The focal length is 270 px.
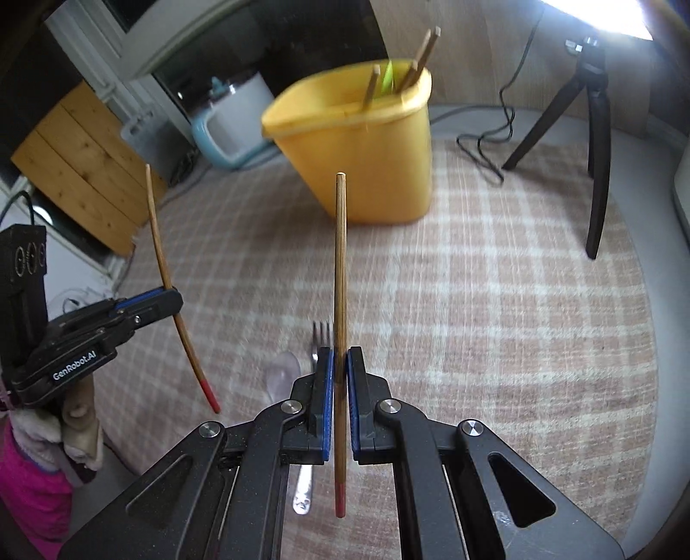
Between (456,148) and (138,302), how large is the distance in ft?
1.265

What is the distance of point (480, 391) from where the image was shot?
0.572 feet

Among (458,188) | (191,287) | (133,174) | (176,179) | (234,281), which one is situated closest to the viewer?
(458,188)

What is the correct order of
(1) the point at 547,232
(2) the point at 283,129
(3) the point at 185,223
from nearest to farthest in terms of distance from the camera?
1. (2) the point at 283,129
2. (1) the point at 547,232
3. (3) the point at 185,223

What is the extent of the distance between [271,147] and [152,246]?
322 mm

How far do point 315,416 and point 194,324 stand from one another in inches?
11.66

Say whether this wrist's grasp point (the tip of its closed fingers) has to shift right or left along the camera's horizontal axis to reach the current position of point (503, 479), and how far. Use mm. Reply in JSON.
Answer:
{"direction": "right", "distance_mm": 44}

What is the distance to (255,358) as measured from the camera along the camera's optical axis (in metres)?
0.255

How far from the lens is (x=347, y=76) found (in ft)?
0.688

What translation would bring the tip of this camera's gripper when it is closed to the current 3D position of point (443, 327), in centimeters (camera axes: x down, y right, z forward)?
(-0.2, 8.5, 7.9)

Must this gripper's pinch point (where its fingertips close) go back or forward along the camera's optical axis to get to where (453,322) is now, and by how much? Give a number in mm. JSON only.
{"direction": "forward", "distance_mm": 78}

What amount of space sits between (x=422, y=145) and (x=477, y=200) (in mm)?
106

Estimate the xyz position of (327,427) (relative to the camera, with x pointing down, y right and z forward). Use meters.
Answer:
(0.044, -0.004, 0.074)

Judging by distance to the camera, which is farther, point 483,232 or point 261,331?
point 261,331

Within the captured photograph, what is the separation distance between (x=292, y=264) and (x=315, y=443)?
241mm

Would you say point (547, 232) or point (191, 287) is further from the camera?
point (191, 287)

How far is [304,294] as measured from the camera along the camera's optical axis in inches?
10.63

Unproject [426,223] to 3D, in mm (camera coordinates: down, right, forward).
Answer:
(-65, 88, 260)

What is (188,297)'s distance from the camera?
0.335 metres

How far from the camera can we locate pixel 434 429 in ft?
0.239

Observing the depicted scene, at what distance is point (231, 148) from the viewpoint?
42.0cm

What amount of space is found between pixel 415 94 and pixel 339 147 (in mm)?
71

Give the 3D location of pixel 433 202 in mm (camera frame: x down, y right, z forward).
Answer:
(-92, 102, 269)

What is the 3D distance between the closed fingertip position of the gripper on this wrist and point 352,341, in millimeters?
102

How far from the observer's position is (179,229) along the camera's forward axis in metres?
0.437

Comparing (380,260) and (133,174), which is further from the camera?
(133,174)

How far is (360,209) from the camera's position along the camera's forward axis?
0.861 ft
